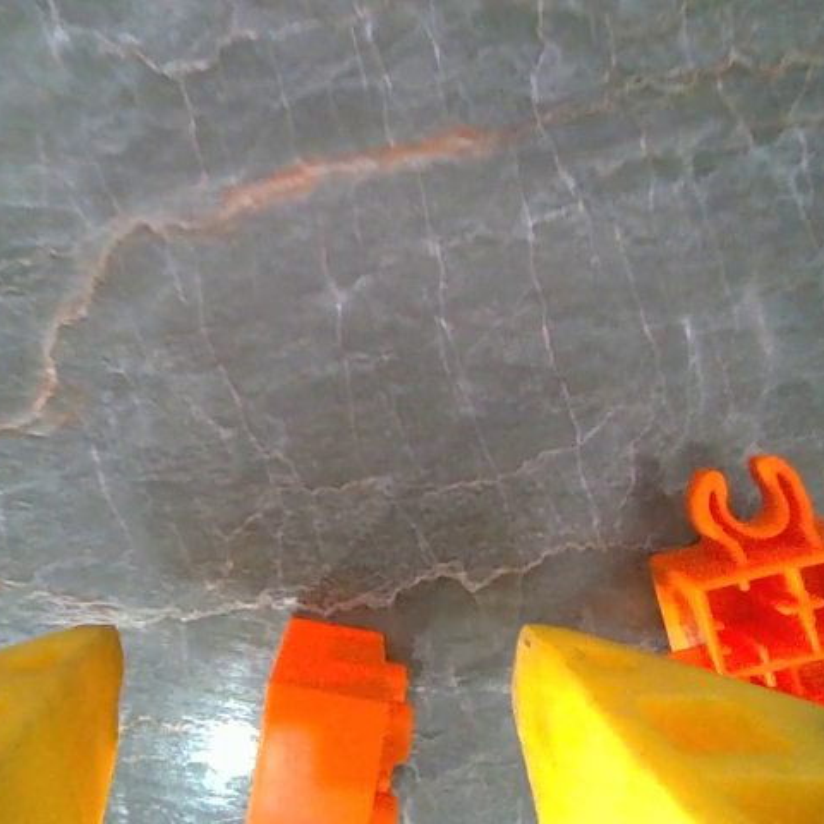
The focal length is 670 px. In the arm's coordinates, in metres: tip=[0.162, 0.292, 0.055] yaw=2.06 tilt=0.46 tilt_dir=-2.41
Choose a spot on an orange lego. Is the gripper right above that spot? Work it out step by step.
Orange lego: pixel (339, 716)
Spot straight below the gripper: (343, 580)
Error right in the image ~ 0.002 m
Error up in the image ~ -0.013 m
Image right, in the arm's axes = (cos(yaw), sin(yaw)) = (cos(2.06), sin(2.06)) = (-0.470, 0.883)
Image up, in the arm's axes = (-sin(yaw), cos(yaw)) = (-0.883, -0.470)
Move = error right * image right + error up * image up = 0.002 * (-0.470, 0.883) + (-0.013) * (-0.883, -0.470) = (0.011, 0.008) m
New position = tip + move = (0.162, 0.292) + (0.011, 0.008) = (0.173, 0.300) m
Length of the move = sqrt(0.011**2 + 0.008**2) = 0.014 m
Lined up (within 0.02 m)? 0.014 < 0.02, so yes
